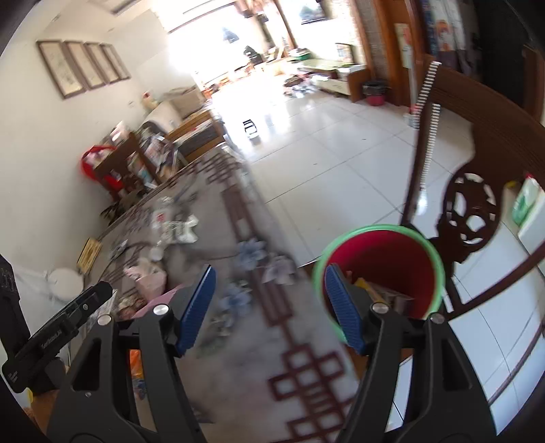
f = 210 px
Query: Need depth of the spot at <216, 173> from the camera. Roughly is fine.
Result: about 59 centimetres
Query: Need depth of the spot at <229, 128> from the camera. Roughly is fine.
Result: about 282 centimetres
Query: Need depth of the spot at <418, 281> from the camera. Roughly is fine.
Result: about 35 centimetres
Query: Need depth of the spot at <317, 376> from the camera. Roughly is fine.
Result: about 20 centimetres
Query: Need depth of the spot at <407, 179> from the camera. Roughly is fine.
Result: about 120 centimetres
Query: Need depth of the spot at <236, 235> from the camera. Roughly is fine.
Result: about 41 centimetres
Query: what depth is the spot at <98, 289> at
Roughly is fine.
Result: about 13 centimetres
